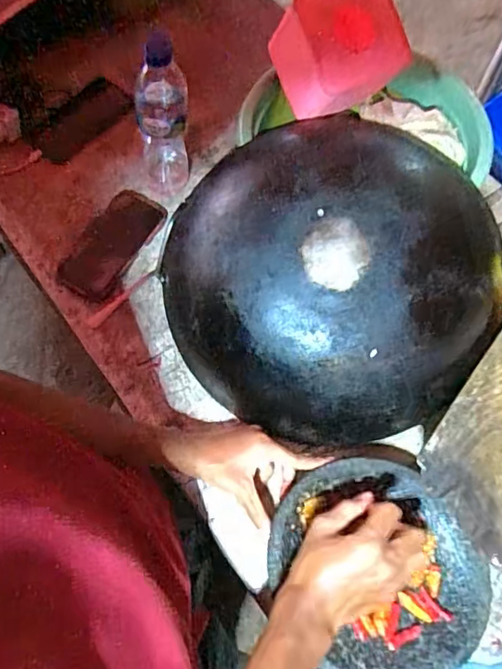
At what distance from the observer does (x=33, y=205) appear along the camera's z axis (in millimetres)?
753

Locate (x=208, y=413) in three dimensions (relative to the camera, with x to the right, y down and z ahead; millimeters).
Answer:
(-54, 96, 662)

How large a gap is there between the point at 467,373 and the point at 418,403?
6.0cm

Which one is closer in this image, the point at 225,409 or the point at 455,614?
the point at 455,614

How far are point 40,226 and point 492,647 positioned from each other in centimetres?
73.8

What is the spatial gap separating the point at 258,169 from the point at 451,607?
1.624 feet

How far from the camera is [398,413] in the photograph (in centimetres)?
61.4

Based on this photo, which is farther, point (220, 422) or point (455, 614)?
point (220, 422)

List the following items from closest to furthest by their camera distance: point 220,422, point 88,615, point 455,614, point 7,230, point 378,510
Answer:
point 88,615, point 378,510, point 455,614, point 220,422, point 7,230

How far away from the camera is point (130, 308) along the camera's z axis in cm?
69.8

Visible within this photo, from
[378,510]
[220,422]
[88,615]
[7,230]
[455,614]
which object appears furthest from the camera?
[7,230]

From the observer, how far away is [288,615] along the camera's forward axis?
46.5cm

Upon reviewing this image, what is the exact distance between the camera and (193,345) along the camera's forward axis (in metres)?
0.631

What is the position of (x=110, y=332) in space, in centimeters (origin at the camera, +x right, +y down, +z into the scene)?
(-18.5, -0.3, 68.9)

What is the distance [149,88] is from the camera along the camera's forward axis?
0.660 m

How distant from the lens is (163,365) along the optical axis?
0.681 meters

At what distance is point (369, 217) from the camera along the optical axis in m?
0.566

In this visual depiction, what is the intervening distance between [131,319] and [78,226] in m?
0.172

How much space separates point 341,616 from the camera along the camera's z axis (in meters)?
0.485

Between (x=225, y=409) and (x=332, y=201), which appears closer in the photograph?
(x=332, y=201)

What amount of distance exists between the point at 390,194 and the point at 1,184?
53.9 centimetres

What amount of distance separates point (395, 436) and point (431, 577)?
0.150 meters

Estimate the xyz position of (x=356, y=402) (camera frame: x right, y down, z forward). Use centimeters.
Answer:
(10.7, 7.1, 59.1)
